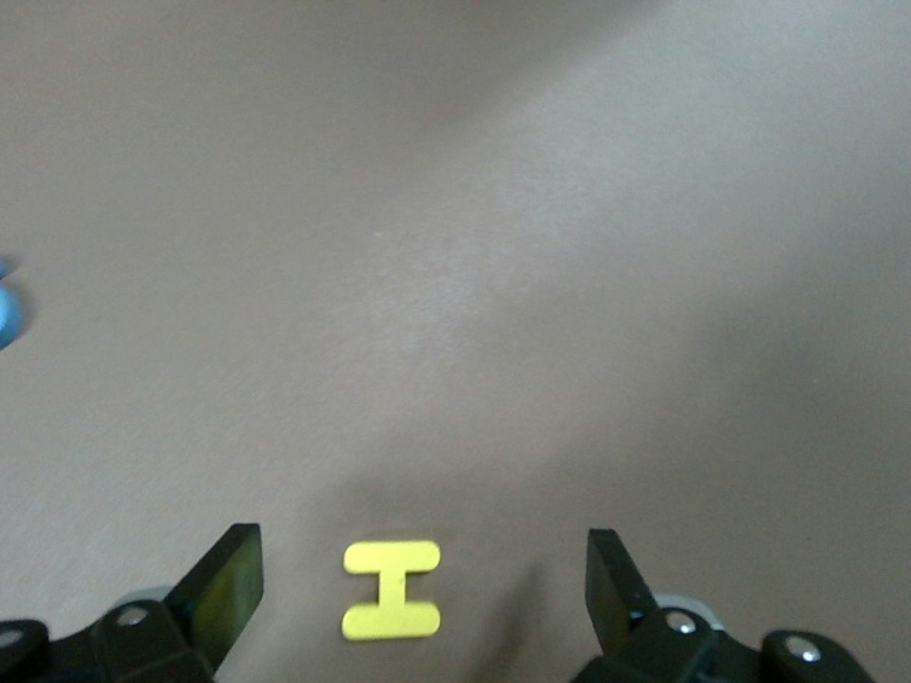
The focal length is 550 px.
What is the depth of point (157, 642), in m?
0.096
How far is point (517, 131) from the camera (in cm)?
22.8
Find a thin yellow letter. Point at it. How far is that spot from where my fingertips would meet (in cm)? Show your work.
Where the fingertips would meet: at (425, 556), depth ≈ 16.4 cm
Thin yellow letter: at (393, 589), depth ≈ 18.1 cm
Forward = object depth - fingertip depth = 18.1 - 16.4 = 1.7 cm
Right of the fingertips ≈ -1.2 cm
Down from the fingertips ≈ 1.8 cm
Total distance = sqrt(forward^2 + right^2 + down^2) = sqrt(1.7^2 + (-1.2)^2 + 1.8^2) = 2.8 cm
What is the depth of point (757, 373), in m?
0.221
